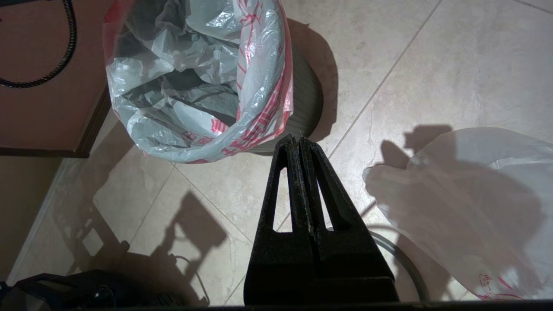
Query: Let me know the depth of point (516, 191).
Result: Point (516, 191) sits 278 mm from the camera.
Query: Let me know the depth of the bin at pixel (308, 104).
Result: The bin at pixel (308, 104) sits 487 mm from the camera.
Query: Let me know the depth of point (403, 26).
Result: Point (403, 26) sits 487 mm from the camera.
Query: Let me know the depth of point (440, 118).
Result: Point (440, 118) sits 452 mm from the camera.
